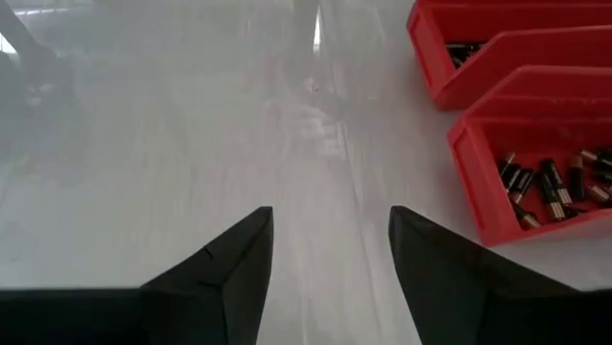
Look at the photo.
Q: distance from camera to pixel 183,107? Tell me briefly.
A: Roughly 29.7 centimetres.
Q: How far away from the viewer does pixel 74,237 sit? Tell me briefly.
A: Roughly 23.9 centimetres from the viewpoint.
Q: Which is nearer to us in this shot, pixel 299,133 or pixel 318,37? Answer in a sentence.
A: Pixel 299,133 is the nearer one.
